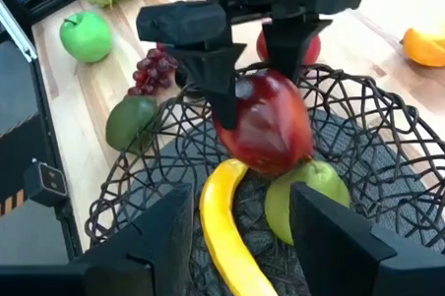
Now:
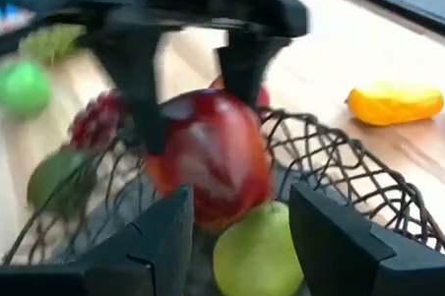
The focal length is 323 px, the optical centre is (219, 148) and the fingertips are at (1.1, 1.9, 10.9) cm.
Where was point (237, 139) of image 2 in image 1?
[287, 114]
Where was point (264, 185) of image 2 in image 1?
[309, 149]
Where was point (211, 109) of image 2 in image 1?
[267, 92]
